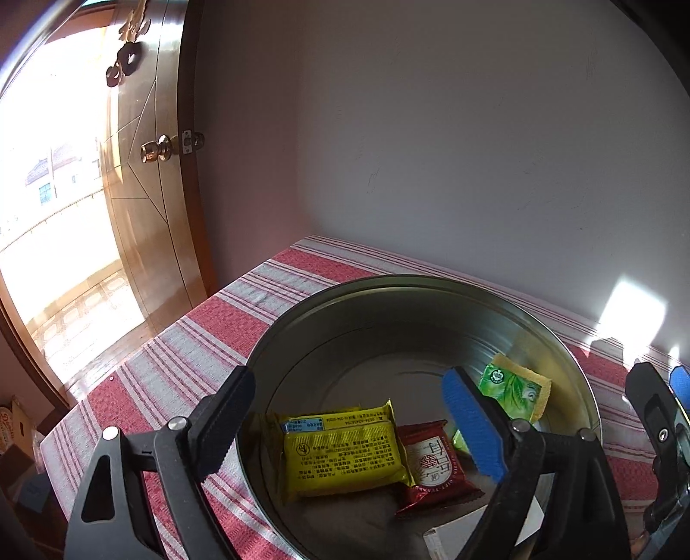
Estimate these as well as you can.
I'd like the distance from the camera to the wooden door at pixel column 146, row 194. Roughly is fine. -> 553 mm.
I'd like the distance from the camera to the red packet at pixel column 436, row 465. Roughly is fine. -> 138 mm.
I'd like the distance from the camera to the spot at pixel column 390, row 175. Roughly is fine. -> 408 mm.
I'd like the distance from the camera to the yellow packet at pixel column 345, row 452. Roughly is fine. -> 137 mm.
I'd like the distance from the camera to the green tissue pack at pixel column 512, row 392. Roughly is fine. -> 161 mm.
